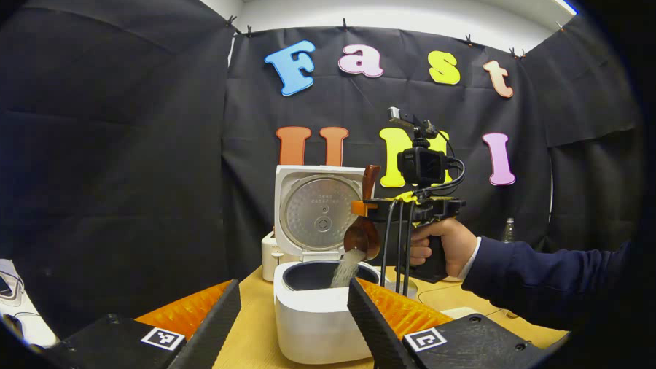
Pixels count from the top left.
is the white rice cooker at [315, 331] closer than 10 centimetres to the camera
No
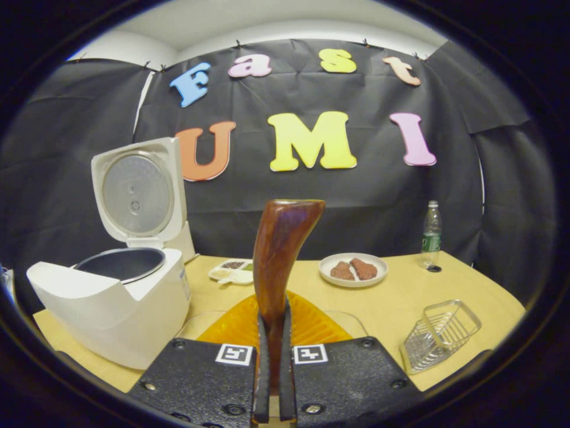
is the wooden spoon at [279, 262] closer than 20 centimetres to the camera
Yes
